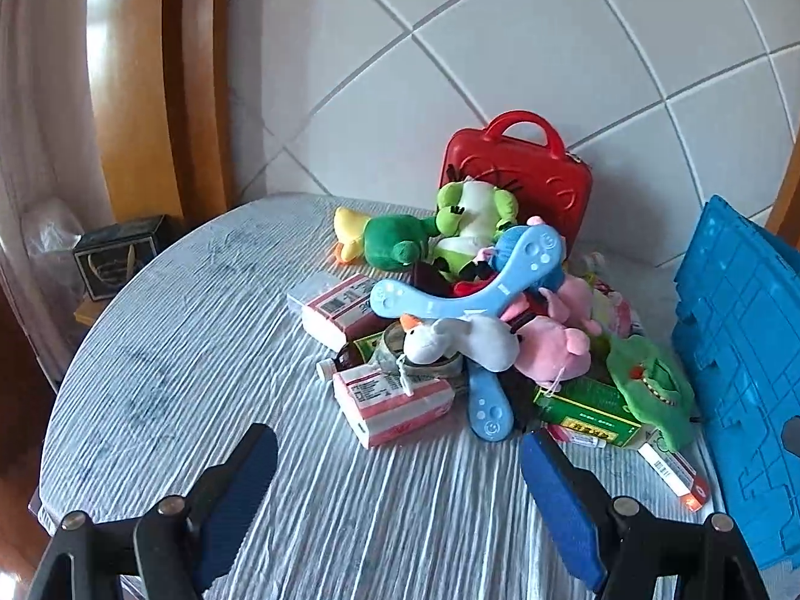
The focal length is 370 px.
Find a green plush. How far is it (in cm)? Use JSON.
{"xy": [655, 386], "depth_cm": 42.9}
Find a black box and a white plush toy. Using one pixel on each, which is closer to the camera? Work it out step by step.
Black box: pixel (111, 255), depth ≈ 73.6 cm
White plush toy: pixel (482, 337), depth ≈ 38.4 cm
Depths: 38.4 < 73.6
Answer: white plush toy
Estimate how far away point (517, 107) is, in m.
0.688
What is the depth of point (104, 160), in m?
0.725
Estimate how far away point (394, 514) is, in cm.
35.7
